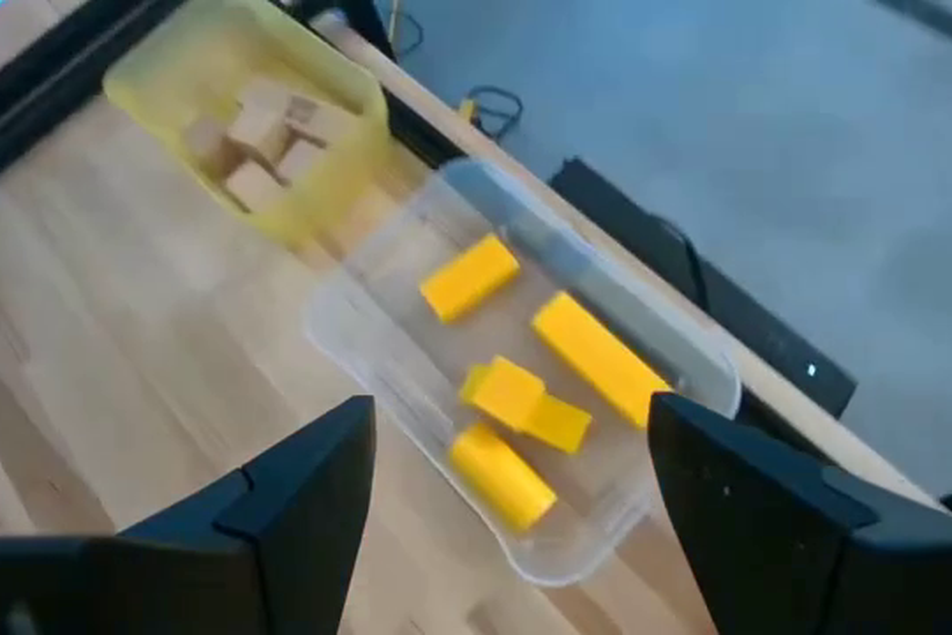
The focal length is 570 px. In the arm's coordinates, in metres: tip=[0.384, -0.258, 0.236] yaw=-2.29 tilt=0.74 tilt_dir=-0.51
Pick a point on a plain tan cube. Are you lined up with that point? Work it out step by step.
Plain tan cube: pixel (254, 187)
Spot straight below the gripper: (556, 494)
Gap right in the image: about -0.209 m
Gap up in the image: about 0.219 m
Image right, in the arm's axes = (cos(yaw), sin(yaw)) = (cos(-2.29), sin(-2.29)) = (-0.659, -0.752)
Image up, in the arm's axes = (-sin(yaw), cos(yaw)) = (0.752, -0.659)
Move = gap right * image right + gap up * image up = -0.209 * (-0.659, -0.752) + 0.219 * (0.752, -0.659) = (0.302, 0.013) m
Target = tip + move = (0.384, -0.258) + (0.302, 0.013) = (0.686, -0.245) m
Distance to move = sqrt(0.302^2 + 0.013^2) = 0.302 m
Lined up (within 0.02 m)? 0.302 >= 0.02, so no
